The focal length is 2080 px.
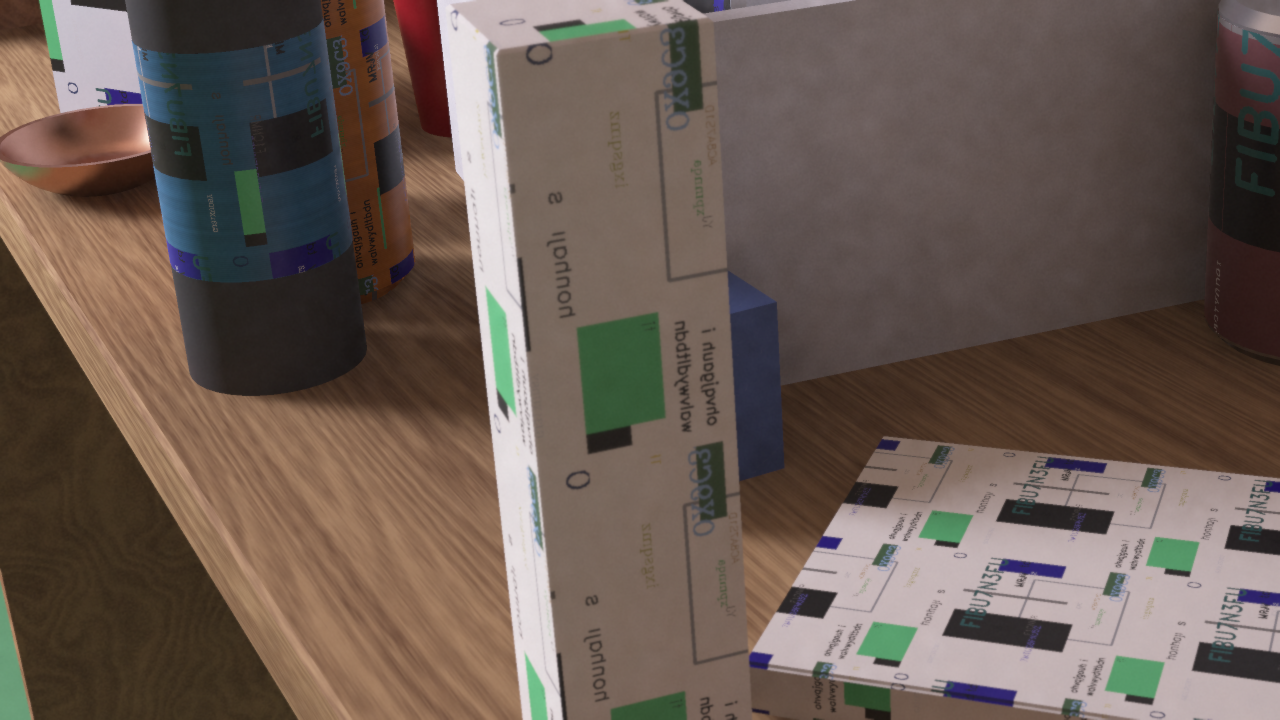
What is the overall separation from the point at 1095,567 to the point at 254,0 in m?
0.302

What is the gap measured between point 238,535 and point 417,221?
254 millimetres

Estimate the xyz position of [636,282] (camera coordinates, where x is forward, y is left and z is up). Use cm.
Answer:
(40.0, 0.1, 1.5)

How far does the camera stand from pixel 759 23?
1.996 ft

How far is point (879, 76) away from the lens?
2.058 feet

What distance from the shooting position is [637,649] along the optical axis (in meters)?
0.432

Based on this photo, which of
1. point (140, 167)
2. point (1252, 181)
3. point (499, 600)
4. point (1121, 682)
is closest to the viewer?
point (1121, 682)

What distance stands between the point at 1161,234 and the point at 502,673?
29.0 cm

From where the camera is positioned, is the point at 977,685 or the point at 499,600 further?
the point at 499,600

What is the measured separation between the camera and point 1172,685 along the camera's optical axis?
465 millimetres

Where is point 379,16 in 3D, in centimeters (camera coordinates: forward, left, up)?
(71.6, 9.0, 11.8)

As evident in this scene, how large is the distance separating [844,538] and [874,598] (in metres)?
0.031

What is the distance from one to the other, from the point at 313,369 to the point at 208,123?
89mm

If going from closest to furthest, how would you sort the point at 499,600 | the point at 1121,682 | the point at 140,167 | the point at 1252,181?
the point at 1121,682 < the point at 499,600 < the point at 1252,181 < the point at 140,167

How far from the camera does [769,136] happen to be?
0.623 meters

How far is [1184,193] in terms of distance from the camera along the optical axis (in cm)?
67.8

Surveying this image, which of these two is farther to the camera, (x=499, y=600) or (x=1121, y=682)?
(x=499, y=600)

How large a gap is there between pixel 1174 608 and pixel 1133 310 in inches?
8.32

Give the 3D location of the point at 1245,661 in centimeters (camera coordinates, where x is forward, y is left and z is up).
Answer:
(47.2, -13.8, -6.9)

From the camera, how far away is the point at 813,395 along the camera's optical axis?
64.8 cm

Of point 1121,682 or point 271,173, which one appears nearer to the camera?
point 1121,682

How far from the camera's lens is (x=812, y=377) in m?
0.659

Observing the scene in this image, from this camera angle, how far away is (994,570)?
517 mm
